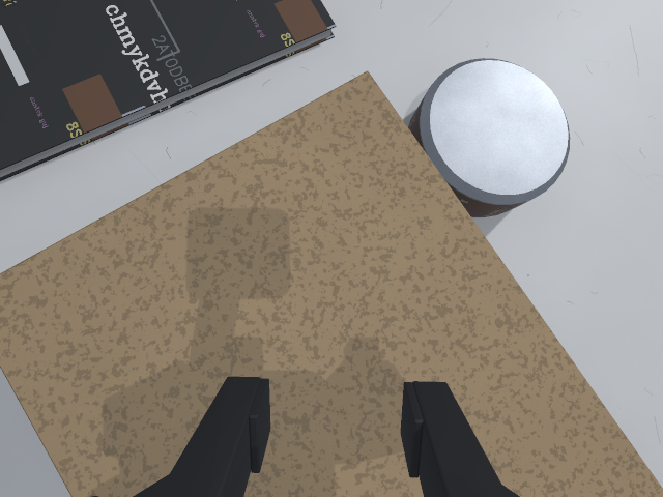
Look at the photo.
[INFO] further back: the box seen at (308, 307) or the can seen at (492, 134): The can
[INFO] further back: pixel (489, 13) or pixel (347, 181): Pixel (489, 13)
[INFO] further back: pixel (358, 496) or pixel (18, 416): Pixel (18, 416)
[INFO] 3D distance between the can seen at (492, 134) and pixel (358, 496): 0.184 m
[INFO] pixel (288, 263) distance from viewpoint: 0.173 m
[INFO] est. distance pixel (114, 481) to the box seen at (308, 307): 0.100 m
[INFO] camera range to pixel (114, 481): 0.151 m
